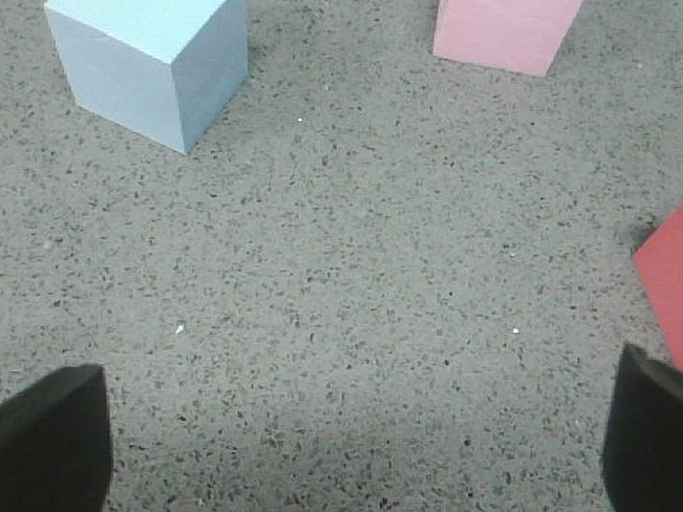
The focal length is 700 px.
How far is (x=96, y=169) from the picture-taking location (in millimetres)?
321

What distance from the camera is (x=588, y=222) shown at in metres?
0.33

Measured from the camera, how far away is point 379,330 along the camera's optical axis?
0.969ft

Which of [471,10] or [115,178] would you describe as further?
[471,10]

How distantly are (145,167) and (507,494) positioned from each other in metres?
0.21

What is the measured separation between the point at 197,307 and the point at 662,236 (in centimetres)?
20.1

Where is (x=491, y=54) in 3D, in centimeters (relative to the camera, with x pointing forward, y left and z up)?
(36.7, -8.0, 10.7)

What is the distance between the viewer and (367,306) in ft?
0.99

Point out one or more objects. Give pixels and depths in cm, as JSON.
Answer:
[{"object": "pink cube", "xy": [512, 0], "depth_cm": 33.6}]

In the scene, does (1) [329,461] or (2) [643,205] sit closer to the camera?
(1) [329,461]

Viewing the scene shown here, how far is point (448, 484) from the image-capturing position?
0.27 metres

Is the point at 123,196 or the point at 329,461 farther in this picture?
the point at 123,196

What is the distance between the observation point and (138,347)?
0.926 feet

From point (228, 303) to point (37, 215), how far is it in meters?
0.09

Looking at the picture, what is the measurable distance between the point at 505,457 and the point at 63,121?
9.77 inches

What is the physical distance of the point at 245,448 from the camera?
10.51 inches

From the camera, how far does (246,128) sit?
34.1cm

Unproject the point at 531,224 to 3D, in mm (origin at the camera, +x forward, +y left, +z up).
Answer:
(329, -90, 15)
